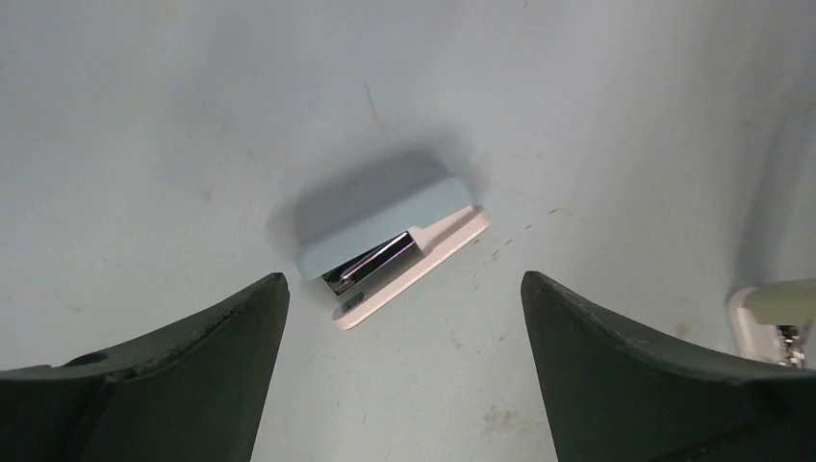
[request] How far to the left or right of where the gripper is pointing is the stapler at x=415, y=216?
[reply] right 0.2in
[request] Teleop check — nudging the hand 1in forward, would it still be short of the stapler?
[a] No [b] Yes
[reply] b
